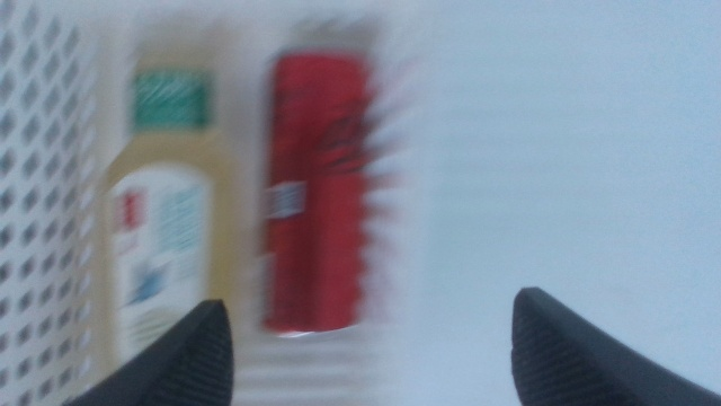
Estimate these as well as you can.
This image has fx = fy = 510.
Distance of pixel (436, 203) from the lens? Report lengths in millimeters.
328 millimeters

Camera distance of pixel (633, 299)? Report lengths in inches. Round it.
13 inches

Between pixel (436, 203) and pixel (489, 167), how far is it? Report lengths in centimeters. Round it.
4 centimeters

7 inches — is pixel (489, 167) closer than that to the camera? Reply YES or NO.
NO

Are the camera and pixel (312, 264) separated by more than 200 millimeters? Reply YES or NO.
YES

